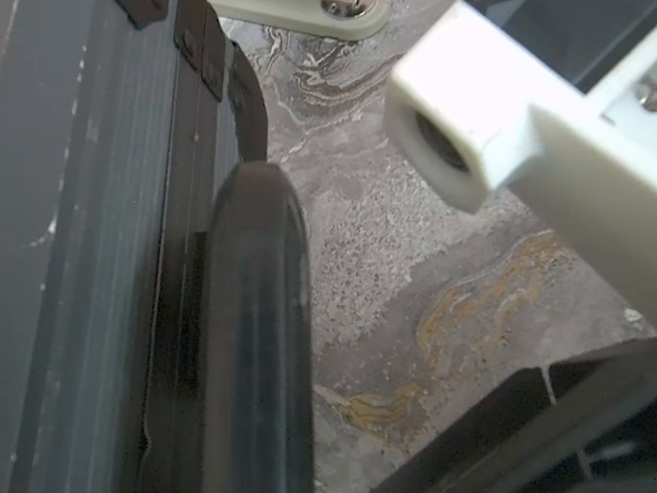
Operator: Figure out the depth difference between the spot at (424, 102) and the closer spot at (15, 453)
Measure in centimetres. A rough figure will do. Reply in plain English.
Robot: The spot at (424, 102) is more remote from the camera than the spot at (15, 453) by 5 cm.
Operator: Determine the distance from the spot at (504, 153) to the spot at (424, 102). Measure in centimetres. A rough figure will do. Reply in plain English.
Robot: The real-world distance between the spot at (504, 153) and the spot at (424, 102) is approximately 2 cm.
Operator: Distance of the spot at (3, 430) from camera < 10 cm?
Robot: Yes
